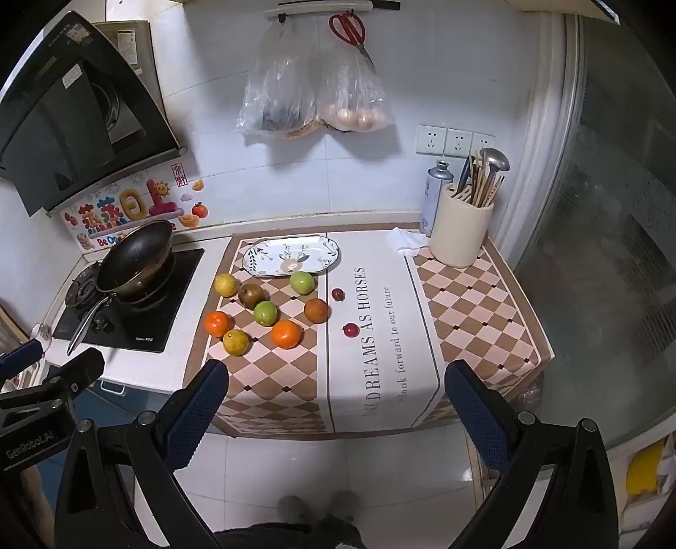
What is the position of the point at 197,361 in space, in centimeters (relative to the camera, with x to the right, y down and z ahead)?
(-32.0, 17.3, 52.6)

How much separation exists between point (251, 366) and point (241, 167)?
56.3 cm

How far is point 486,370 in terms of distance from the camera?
488 mm

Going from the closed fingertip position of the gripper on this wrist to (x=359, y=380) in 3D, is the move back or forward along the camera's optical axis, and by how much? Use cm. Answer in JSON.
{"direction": "forward", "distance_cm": 37.5}

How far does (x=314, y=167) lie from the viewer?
71.0 cm

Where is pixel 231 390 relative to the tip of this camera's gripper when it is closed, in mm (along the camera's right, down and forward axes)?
(-219, 179, 353)

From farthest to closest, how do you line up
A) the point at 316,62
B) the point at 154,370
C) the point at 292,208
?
1. the point at 292,208
2. the point at 154,370
3. the point at 316,62

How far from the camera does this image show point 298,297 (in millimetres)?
651

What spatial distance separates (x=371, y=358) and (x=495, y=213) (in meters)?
0.653

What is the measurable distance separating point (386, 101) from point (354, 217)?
405mm

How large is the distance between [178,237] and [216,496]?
46.52 inches

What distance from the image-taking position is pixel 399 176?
29.08 inches

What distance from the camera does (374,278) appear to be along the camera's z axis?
0.683 m

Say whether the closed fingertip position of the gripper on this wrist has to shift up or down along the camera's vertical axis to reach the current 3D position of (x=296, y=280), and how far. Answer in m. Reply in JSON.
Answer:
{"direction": "up", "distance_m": 0.052}

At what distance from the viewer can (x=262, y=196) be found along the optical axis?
76.9 centimetres

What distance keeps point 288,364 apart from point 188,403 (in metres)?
0.472

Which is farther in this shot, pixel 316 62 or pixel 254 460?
pixel 254 460

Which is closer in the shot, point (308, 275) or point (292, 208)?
point (308, 275)

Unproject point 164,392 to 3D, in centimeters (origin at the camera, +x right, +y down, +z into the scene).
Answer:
(-41.6, 25.7, 49.2)

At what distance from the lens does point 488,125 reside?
1.907 ft

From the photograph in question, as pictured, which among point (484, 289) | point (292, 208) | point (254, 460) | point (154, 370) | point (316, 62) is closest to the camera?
point (316, 62)

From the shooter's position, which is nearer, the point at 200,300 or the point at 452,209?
the point at 452,209

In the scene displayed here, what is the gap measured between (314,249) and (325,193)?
18.5cm

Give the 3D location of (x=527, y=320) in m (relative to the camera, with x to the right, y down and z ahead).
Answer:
(0.511, 0.090, 0.555)

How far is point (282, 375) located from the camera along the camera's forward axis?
51.0 cm

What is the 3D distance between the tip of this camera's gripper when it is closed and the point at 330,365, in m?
0.419

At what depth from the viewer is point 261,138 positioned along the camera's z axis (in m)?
0.628
